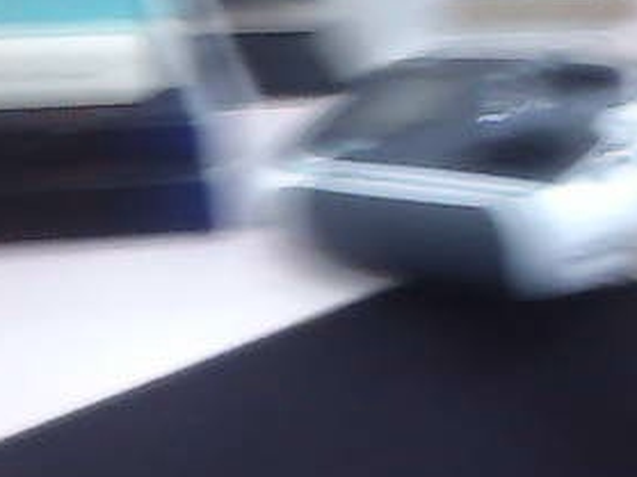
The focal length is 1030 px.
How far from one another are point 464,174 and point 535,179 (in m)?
0.03

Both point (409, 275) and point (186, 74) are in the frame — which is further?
point (186, 74)

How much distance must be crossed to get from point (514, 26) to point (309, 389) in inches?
11.09

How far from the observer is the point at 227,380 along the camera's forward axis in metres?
0.36

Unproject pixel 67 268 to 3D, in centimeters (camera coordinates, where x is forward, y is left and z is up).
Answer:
(42.7, 10.0, -1.2)

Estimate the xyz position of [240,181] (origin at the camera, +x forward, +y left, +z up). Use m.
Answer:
(0.497, 0.036, 0.026)

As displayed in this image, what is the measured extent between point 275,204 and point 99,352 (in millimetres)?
91

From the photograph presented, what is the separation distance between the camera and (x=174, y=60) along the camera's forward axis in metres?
0.46

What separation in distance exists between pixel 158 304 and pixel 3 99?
0.358ft

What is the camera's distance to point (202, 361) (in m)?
0.37

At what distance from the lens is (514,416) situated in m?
0.34

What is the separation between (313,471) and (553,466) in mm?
76

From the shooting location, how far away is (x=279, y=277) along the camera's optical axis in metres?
0.42

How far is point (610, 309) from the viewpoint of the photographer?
40.1cm

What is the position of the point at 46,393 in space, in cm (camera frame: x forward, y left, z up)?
(35.4, 9.1, -5.3)

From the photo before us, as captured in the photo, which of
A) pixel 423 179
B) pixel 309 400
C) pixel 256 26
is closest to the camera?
pixel 309 400

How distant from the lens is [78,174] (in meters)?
0.44

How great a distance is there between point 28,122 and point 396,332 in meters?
0.17

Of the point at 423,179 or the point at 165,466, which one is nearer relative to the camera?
the point at 165,466

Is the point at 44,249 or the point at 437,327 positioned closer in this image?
the point at 437,327

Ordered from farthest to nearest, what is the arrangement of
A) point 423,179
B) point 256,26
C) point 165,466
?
point 256,26, point 423,179, point 165,466

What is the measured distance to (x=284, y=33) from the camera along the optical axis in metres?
0.69

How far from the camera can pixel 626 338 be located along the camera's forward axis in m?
0.38
